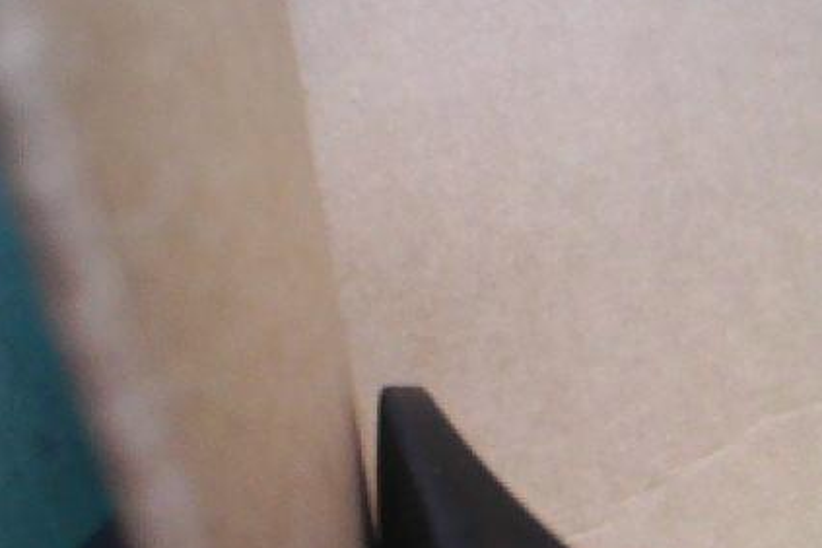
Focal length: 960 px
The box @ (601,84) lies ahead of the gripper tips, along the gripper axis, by 7 cm.
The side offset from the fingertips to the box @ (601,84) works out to 5 cm right.
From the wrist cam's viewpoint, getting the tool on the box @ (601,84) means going up.
